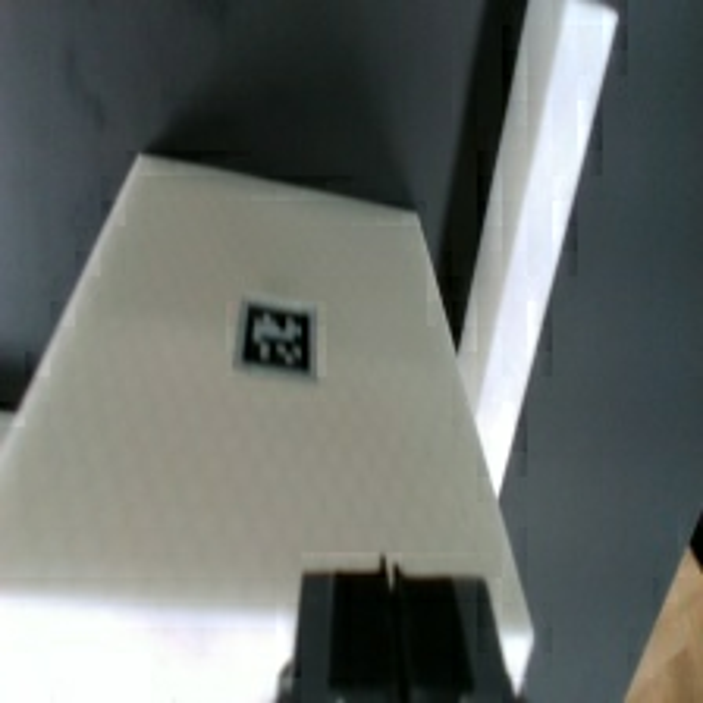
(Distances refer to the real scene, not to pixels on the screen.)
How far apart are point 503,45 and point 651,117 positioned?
2.88 inches

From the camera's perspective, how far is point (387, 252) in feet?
0.647

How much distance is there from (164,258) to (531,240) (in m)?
0.139

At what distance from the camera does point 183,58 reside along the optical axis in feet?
0.646

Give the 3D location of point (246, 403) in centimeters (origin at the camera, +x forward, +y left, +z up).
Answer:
(13.3, 3.0, -0.9)

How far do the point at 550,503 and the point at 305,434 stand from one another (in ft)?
0.653

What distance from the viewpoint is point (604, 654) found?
323 millimetres

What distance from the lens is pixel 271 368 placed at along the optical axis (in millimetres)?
143

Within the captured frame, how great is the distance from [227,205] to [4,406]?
13.2cm

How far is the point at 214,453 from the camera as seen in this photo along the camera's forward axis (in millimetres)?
121

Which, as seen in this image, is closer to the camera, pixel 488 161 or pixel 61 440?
pixel 61 440

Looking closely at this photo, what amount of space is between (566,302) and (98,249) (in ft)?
0.674

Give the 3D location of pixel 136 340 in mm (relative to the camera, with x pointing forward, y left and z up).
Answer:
(139, 61, 1)

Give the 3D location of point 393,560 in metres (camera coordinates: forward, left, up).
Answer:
(0.113, -0.009, -0.028)

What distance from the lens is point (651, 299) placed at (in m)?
0.250

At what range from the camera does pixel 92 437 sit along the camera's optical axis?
0.117 m

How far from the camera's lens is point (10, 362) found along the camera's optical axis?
0.229m

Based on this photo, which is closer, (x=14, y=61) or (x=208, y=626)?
(x=208, y=626)

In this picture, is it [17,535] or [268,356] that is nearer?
[17,535]

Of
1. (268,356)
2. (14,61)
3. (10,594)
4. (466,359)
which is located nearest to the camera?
(10,594)

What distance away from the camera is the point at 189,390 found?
0.432 feet

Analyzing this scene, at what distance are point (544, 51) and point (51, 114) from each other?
194 millimetres

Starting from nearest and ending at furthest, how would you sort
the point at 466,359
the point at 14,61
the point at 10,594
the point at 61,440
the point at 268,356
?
the point at 10,594, the point at 61,440, the point at 268,356, the point at 14,61, the point at 466,359
